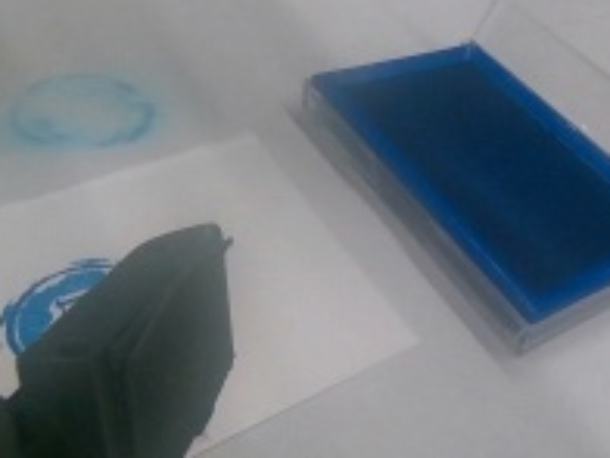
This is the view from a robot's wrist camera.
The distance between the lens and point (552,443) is 17.8 cm.
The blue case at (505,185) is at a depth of 23.3 cm.
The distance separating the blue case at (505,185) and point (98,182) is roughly 13.9 cm.
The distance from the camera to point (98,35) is 30.3 cm.
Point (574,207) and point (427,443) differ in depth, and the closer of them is point (427,443).
